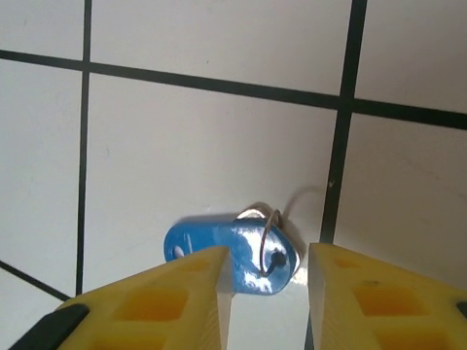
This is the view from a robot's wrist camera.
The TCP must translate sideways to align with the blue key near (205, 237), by 2 cm to the left.
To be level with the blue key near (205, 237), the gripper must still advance 3 cm.
